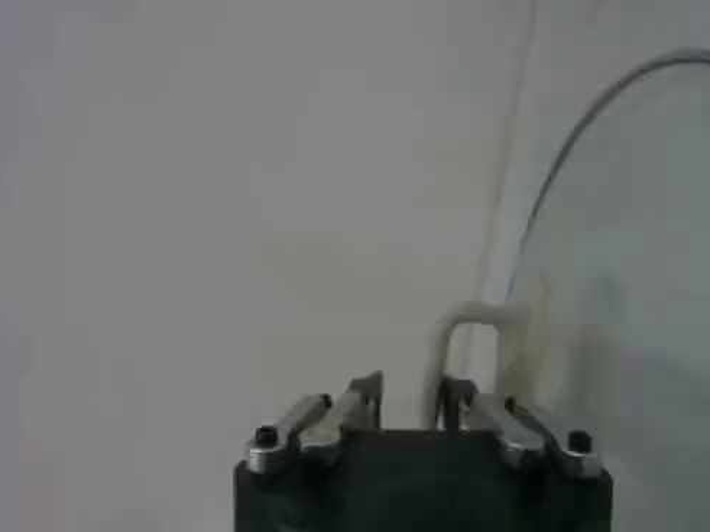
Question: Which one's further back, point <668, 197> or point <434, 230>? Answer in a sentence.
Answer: Seen from the camera, of point <668, 197> and point <434, 230> the further one is point <434, 230>.

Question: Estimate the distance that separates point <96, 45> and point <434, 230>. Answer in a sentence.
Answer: A straight line from point <96, 45> to point <434, 230> would be 35.5 cm long.

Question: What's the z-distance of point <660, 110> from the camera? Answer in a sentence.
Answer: Seen from the camera, point <660, 110> lies at a depth of 20.9 cm.

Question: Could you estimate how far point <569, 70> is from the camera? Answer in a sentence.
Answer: Along the camera's viewing axis, point <569, 70> is 33.4 cm out.

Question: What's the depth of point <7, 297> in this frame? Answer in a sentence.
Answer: From where the picture was taken, point <7, 297> is about 46.3 cm away.

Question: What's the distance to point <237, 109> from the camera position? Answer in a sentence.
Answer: The range from the camera to point <237, 109> is 45.6 cm.

